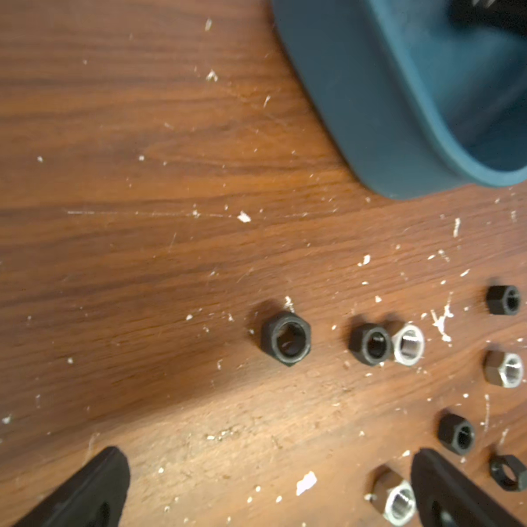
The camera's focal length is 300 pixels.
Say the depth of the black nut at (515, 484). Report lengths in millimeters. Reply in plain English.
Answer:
The black nut at (515, 484) appears at a camera distance of 206 millimeters.
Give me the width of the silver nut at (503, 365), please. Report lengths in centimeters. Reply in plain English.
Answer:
From the image, the width of the silver nut at (503, 365) is estimated at 2.9 centimeters.
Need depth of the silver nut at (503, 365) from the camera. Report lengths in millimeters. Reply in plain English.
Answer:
The camera is separated from the silver nut at (503, 365) by 210 millimeters.
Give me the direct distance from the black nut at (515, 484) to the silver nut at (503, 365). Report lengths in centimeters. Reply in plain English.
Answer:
A straight line from the black nut at (515, 484) to the silver nut at (503, 365) would be 7.7 centimeters long.
